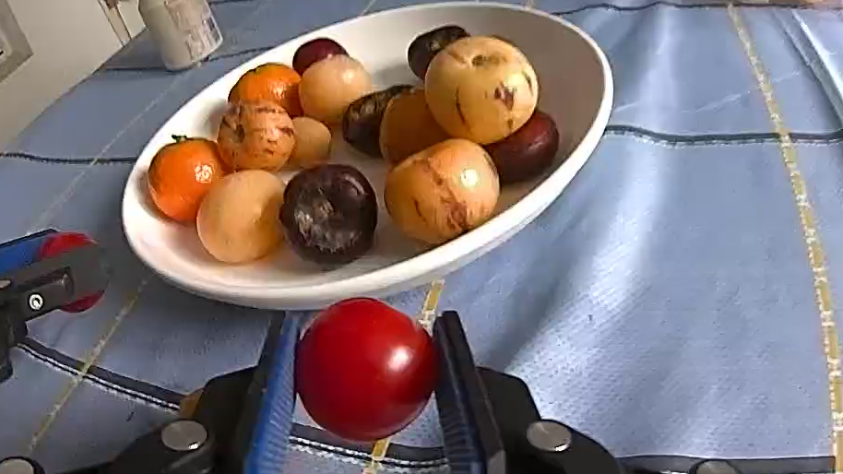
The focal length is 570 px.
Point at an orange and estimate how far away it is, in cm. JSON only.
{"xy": [184, 171], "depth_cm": 27.3}
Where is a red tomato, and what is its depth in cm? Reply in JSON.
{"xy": [363, 362], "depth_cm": 10.9}
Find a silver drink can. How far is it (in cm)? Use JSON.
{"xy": [179, 21], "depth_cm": 50.4}
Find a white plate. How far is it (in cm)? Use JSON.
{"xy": [568, 63], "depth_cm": 27.9}
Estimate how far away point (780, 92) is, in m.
0.243
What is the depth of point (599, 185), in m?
0.233
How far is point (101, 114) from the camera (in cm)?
50.6
